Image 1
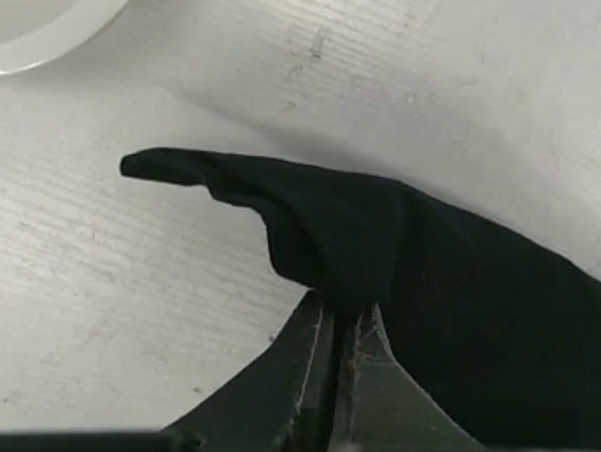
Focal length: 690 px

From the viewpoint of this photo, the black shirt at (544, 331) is 11.1 inches away.
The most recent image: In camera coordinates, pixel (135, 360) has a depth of 11.2 inches.
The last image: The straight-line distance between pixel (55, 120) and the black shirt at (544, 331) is 8.2 inches.
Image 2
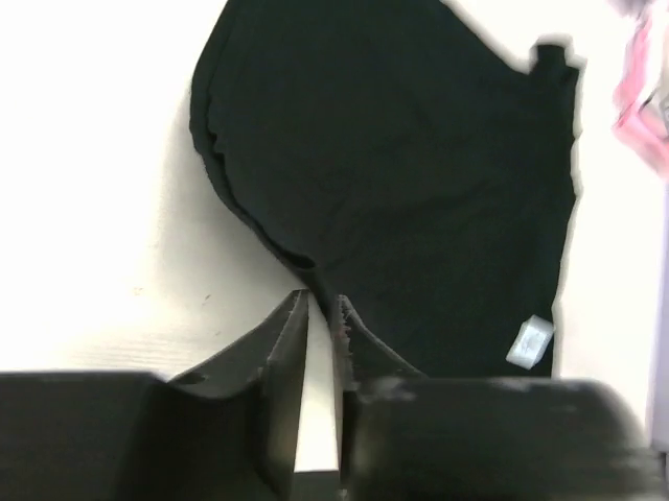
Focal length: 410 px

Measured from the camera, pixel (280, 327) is 4.1 inches away.
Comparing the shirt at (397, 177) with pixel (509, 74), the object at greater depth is pixel (509, 74).
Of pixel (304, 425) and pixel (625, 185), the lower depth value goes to pixel (304, 425).
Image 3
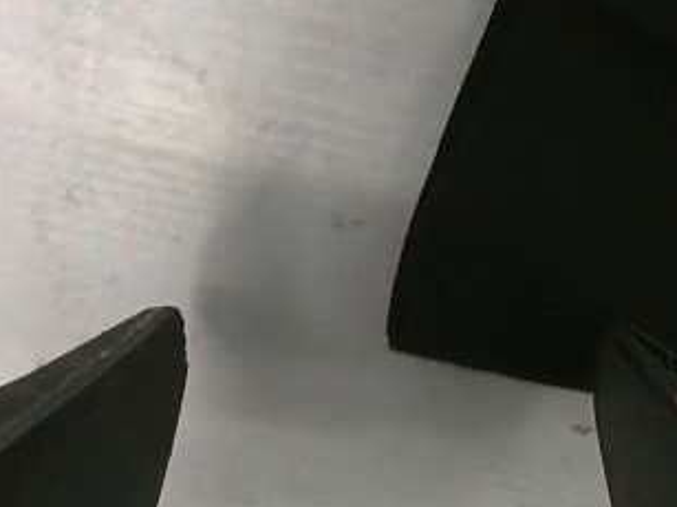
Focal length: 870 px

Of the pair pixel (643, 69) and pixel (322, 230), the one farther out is pixel (322, 230).
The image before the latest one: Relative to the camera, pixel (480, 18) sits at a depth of 18.9 inches.
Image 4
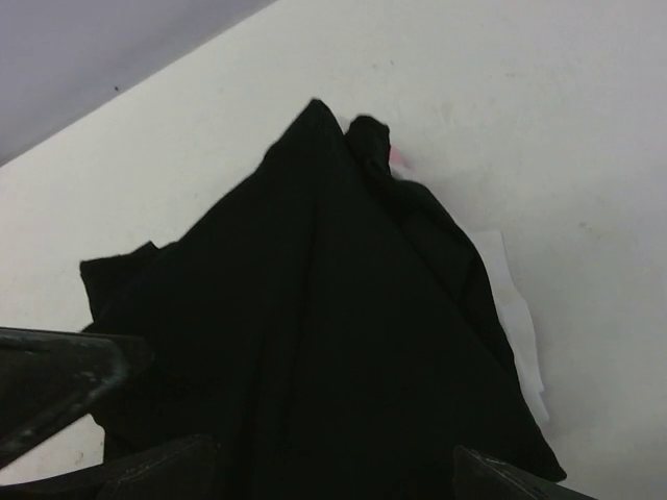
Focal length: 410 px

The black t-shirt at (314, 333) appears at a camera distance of 9.6 inches.
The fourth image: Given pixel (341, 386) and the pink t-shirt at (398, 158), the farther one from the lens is the pink t-shirt at (398, 158).
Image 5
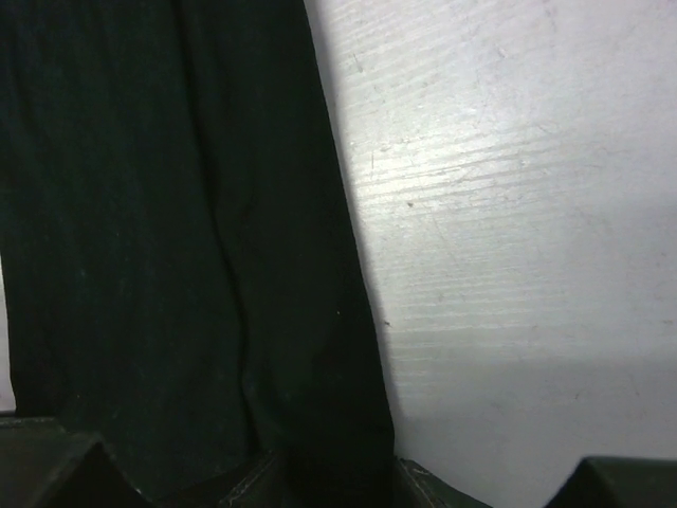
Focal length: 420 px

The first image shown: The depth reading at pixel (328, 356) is 4.2 inches.
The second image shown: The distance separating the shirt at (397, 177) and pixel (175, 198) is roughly 8.4 inches.
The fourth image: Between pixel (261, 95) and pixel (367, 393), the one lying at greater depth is pixel (261, 95).
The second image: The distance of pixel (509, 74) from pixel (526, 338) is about 13.1 inches.
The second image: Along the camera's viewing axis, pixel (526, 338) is 20.5 inches out.
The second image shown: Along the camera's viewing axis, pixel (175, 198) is 12.4 inches out.
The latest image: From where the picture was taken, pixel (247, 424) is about 6.6 inches away.
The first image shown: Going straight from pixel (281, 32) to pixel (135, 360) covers 5.6 inches.
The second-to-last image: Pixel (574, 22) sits 9.5 inches from the camera.
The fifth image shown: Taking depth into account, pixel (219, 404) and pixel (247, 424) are 0.6 inches apart.
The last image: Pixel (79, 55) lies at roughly 6.8 inches from the camera.
